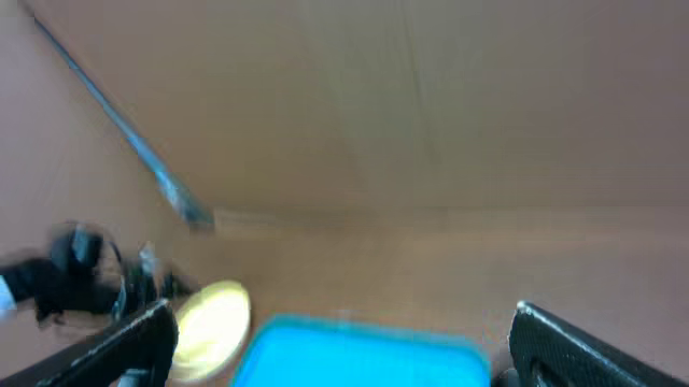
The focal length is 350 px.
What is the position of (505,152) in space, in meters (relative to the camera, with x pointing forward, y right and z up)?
(0.617, 0.291, 0.071)

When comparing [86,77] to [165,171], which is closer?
[86,77]

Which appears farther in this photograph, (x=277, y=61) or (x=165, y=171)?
(x=165, y=171)

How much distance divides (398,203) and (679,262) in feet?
1.529

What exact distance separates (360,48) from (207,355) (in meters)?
0.630

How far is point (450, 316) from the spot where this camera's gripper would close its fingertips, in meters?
0.534

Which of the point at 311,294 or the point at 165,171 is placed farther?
the point at 165,171

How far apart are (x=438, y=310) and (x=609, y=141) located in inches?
15.17

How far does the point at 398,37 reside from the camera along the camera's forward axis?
0.537 meters

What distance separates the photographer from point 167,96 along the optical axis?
2.543 feet

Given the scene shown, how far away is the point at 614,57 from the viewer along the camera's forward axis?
0.472m

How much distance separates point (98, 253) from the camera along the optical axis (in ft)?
1.756

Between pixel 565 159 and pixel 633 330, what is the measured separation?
274 millimetres

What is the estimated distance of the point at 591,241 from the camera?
1.921 feet

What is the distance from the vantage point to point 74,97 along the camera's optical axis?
34.42 inches

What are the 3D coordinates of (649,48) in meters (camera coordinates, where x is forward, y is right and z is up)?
(0.455, 0.405, 0.189)

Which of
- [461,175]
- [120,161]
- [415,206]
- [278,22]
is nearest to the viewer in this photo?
[278,22]

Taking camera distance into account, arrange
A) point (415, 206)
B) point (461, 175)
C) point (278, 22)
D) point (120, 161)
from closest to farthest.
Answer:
point (278, 22) → point (461, 175) → point (415, 206) → point (120, 161)

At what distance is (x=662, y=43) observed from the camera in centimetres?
44.7

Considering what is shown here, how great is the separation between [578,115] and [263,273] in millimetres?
687

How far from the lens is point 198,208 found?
106.9 cm

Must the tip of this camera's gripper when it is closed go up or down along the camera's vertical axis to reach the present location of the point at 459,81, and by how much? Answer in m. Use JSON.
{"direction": "up", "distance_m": 0.213}

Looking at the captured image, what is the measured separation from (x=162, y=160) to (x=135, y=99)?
7.42 inches

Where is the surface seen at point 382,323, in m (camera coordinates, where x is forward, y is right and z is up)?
(0.603, 0.071, -0.227)

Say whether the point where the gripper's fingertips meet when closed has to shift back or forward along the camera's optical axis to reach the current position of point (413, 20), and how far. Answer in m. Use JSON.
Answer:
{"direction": "forward", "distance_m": 0.420}

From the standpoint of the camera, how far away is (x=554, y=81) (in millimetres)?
514

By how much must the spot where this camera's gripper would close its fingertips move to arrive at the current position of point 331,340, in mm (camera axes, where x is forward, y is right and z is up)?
(516, -18, -225)
